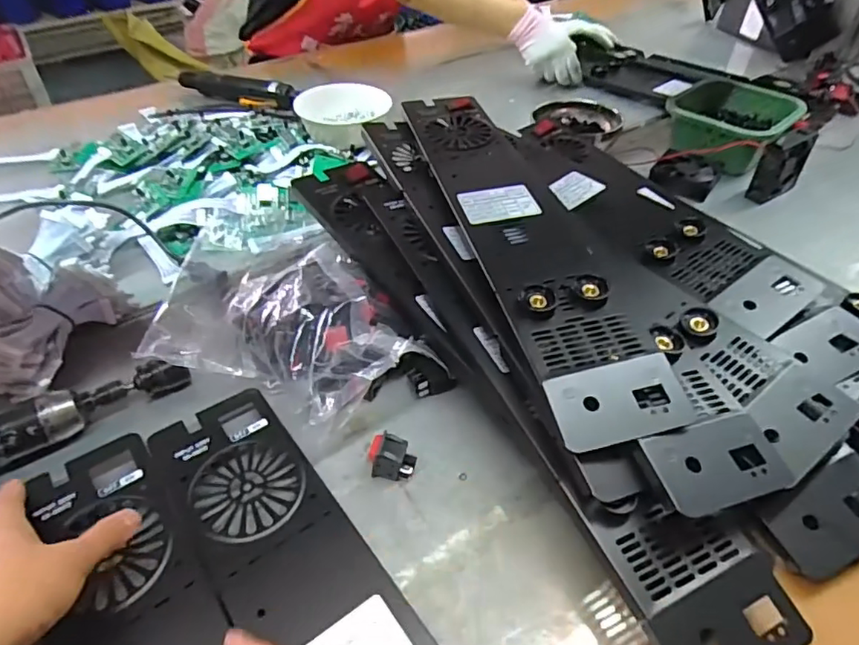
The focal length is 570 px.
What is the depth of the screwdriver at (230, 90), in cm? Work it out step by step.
Edge pixels: (176, 78), (296, 96)
Real size parallel to the image plane ≈ 20.8 cm
Size in pixels = √((296 - 176)² + (96 - 78)²) = 121 px
Depth = focal length · real size / size in pixels = 570 · 20.8 / 121 = 98.0 cm
